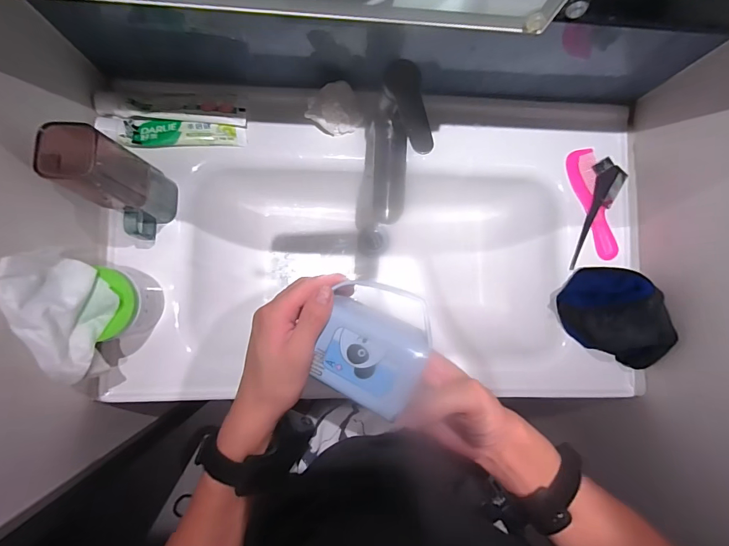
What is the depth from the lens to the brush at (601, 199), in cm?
61.3
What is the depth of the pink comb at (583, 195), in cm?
61.8
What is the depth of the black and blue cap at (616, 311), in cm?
57.4
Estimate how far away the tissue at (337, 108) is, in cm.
57.2
